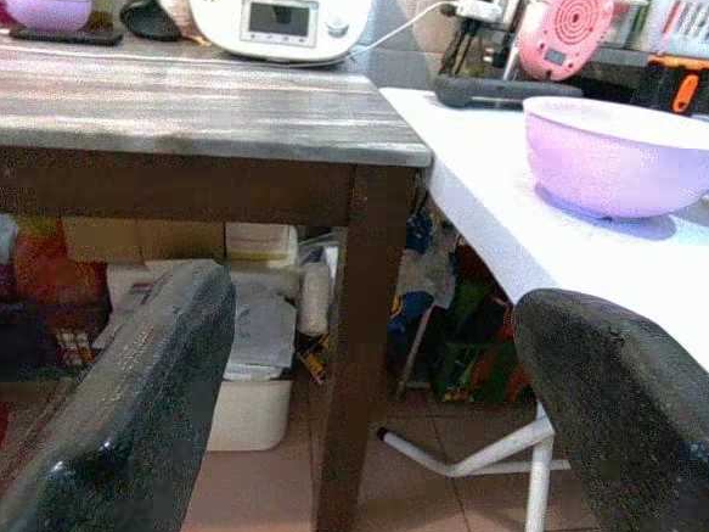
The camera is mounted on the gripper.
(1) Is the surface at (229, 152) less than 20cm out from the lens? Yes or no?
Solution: No.
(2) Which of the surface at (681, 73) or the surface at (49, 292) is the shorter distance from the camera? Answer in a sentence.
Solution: The surface at (681, 73) is the nearer one.
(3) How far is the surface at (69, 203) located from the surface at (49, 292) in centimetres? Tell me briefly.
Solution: Close to 68.6cm.
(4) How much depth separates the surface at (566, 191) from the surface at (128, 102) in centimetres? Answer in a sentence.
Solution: My estimate is 14.4cm.
